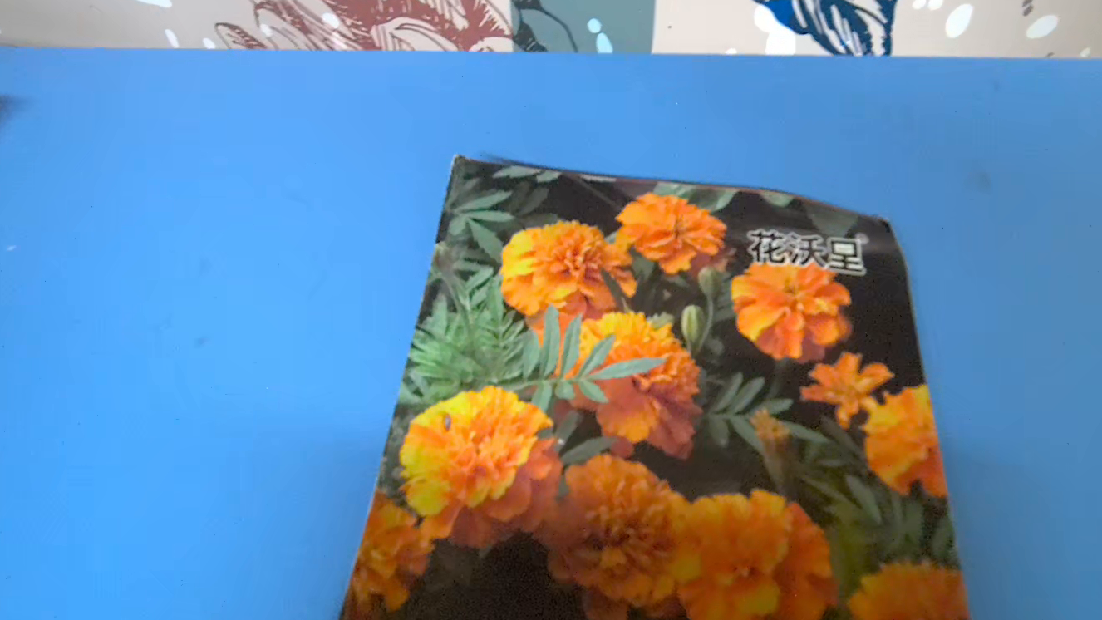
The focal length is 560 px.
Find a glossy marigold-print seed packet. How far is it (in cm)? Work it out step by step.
Position in the image: (658, 515)
Endpoints: (374, 495), (956, 556)
Apparent span = √((956 − 374)² + (556 − 495)²) = 585 px
Physical span ≈ 10.8 cm
Depth = focal length × physical span / apparent span = 560 × 10.8 / 585 = 10.3 cm
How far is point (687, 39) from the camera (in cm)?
32.6
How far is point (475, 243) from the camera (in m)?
0.136
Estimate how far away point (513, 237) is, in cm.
13.6
